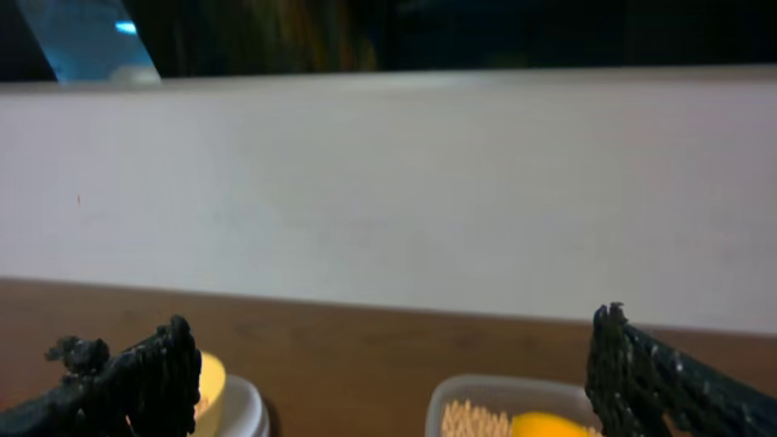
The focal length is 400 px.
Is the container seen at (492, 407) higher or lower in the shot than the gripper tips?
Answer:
The container seen at (492, 407) is lower in the shot.
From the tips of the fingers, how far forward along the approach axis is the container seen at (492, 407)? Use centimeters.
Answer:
In the gripper's forward direction, the gap from the tips to the container seen at (492, 407) measures 18 centimeters.
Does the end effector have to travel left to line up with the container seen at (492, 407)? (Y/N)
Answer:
N
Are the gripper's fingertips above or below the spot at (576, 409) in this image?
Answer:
In the image, the gripper's fingertips are above the spot at (576, 409).
